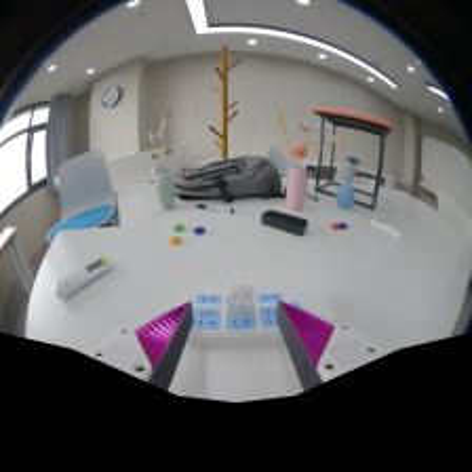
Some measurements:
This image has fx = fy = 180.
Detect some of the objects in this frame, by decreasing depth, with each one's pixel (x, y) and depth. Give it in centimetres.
- blue white chair: [281, 159]; 161.9 cm
- gray backpack: [241, 175]; 71.5 cm
- blue vase: [346, 192]; 67.3 cm
- green vase: [165, 184]; 61.4 cm
- pink vase: [298, 178]; 60.4 cm
- clear plastic plug: [241, 300]; 21.8 cm
- white power strip: [213, 325]; 21.5 cm

